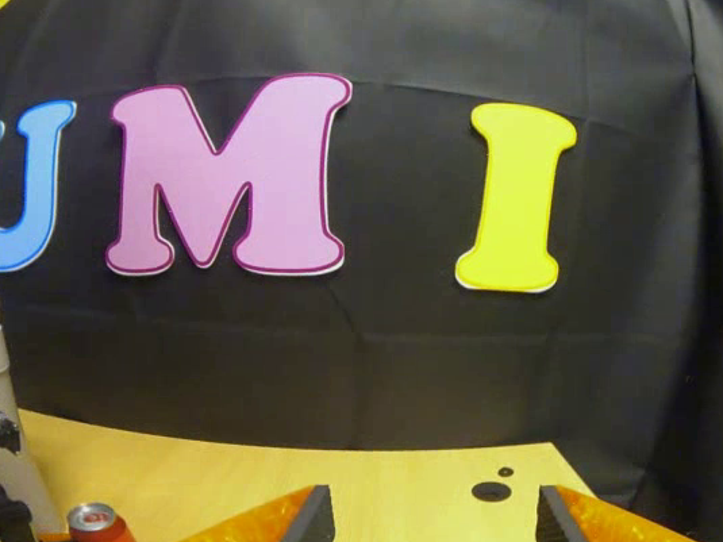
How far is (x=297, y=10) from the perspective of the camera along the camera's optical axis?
1.868ft

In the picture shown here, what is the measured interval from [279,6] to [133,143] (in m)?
0.332

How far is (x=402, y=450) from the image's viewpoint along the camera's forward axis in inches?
27.83

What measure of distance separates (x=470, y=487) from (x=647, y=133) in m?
0.762

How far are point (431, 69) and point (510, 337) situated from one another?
0.501 meters

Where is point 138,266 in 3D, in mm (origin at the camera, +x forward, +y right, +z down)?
(615, -351, -15)

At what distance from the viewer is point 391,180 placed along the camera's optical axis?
60.7 cm

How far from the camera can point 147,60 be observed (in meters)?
0.564

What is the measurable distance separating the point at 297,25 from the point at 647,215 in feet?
2.294

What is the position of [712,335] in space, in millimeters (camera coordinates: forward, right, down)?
(645, 694, 130)

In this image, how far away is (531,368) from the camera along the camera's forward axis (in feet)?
2.254

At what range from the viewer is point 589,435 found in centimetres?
72.5

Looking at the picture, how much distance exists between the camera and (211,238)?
0.610 meters

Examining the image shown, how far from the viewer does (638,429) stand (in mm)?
729

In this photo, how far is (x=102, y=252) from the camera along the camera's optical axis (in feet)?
2.000

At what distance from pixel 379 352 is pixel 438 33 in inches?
23.00

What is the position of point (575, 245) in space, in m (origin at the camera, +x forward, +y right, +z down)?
(0.650, 0.348, -0.054)

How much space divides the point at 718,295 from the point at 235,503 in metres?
0.947
